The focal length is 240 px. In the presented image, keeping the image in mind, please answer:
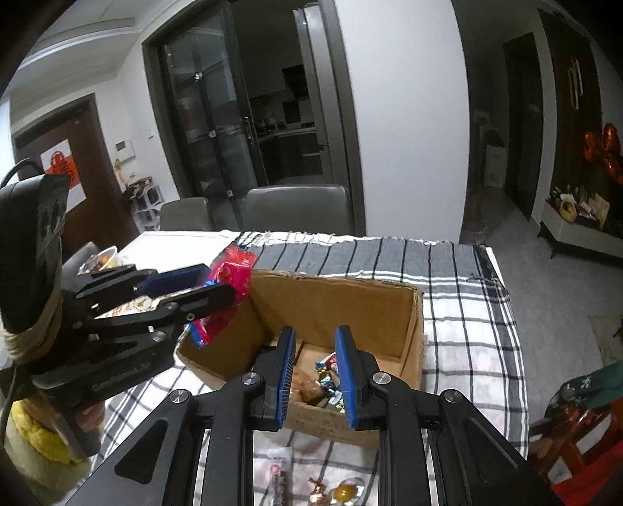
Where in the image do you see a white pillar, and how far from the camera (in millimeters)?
(405,117), 964 millimeters

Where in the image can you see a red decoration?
(58, 164)

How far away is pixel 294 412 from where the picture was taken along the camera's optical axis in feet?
0.59

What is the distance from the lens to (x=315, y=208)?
0.68 meters

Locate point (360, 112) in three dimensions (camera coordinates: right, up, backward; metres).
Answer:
(0.233, 0.799, -1.027)

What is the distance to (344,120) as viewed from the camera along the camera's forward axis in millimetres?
1087

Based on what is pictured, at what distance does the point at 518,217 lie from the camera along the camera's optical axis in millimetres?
1859

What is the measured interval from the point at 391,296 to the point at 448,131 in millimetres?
1141

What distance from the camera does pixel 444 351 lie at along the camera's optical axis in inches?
12.61

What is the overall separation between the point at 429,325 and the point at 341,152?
4.070 ft

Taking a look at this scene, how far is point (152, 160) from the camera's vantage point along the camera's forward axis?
5.414ft

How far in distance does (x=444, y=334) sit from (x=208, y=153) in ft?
6.31

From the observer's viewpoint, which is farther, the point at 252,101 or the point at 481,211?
the point at 252,101

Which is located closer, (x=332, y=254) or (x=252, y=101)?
(x=332, y=254)

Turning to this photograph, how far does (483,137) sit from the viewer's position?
2290 mm

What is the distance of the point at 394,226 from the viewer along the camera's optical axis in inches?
54.83

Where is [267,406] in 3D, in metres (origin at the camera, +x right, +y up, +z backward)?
(-0.016, -0.046, -0.070)

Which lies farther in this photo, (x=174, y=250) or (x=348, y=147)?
(x=348, y=147)

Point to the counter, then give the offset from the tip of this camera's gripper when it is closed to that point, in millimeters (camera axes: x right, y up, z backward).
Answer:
(175, 239), offset (-548, 149, -699)

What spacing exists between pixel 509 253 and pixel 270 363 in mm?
2122
